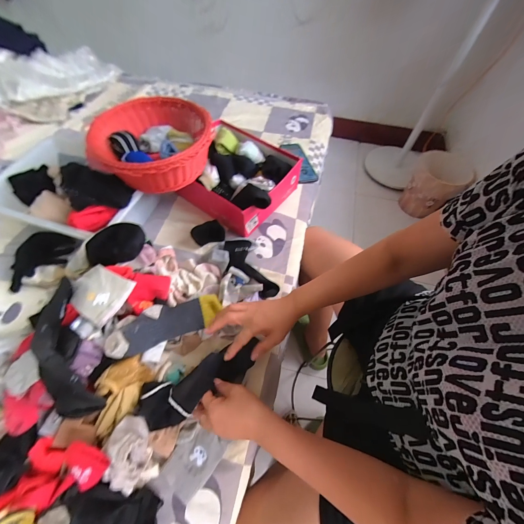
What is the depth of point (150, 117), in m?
0.566
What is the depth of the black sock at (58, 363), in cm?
40.0
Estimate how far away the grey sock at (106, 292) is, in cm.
46.1
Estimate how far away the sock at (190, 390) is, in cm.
44.5
